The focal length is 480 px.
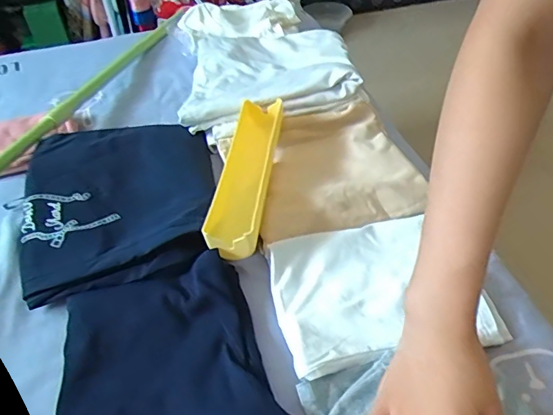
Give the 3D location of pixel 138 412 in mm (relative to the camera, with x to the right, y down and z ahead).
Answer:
(-123, 182, 424)

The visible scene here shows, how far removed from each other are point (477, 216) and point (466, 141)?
0.05m

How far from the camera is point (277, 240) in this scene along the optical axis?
0.55m

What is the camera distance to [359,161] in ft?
2.12

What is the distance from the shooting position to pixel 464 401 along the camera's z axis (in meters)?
0.31

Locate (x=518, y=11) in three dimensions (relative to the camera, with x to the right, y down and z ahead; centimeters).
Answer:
(14.8, -11.9, 29.0)

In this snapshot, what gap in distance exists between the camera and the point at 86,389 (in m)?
0.44

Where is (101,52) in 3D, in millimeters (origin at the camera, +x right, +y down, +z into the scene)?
(-355, -314, 964)

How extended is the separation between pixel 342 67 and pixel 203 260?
36.6cm

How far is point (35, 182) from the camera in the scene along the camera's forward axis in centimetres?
57.1

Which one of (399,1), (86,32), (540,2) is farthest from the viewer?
(399,1)

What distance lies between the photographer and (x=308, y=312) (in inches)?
18.99

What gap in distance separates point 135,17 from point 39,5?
0.892 ft

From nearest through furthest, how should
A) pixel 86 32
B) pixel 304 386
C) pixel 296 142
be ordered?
1. pixel 304 386
2. pixel 296 142
3. pixel 86 32

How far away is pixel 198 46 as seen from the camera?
80.2 cm

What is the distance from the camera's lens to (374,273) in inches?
20.65

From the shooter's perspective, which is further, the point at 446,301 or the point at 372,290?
the point at 372,290

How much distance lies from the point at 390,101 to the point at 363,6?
0.45m

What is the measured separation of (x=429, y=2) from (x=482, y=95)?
2.04 meters

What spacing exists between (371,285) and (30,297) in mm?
364

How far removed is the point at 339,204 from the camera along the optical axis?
57.6cm

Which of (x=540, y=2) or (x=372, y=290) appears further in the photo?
(x=372, y=290)

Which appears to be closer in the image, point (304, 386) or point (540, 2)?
point (540, 2)
